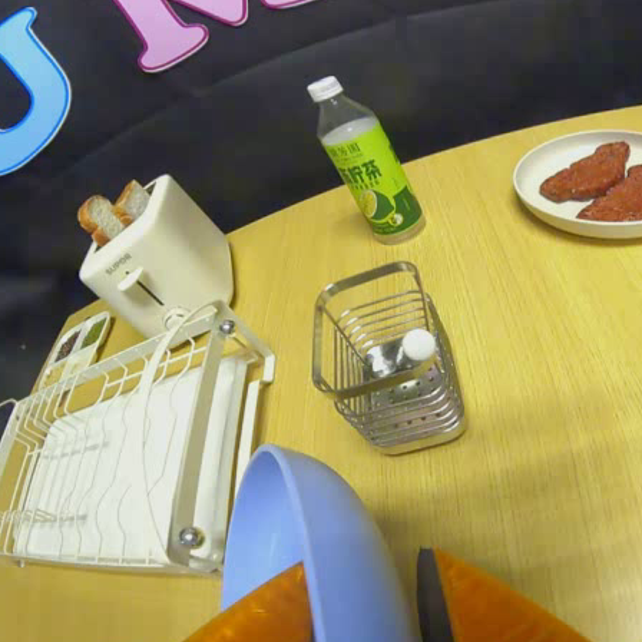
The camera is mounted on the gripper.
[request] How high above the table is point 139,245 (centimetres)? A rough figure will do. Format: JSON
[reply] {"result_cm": 15}
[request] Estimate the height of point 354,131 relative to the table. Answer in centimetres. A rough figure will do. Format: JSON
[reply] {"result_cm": 15}
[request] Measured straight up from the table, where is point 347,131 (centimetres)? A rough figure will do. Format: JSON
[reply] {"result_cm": 15}
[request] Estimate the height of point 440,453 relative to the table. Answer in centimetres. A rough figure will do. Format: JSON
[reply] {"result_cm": 0}
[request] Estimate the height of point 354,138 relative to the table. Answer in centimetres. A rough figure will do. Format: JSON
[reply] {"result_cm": 14}
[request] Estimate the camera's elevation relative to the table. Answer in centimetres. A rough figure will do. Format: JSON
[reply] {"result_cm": 28}
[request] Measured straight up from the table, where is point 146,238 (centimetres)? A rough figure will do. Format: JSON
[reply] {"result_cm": 15}
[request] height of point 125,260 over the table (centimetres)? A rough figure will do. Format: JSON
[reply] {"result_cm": 15}
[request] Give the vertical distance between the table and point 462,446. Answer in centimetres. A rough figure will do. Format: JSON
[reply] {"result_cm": 0}
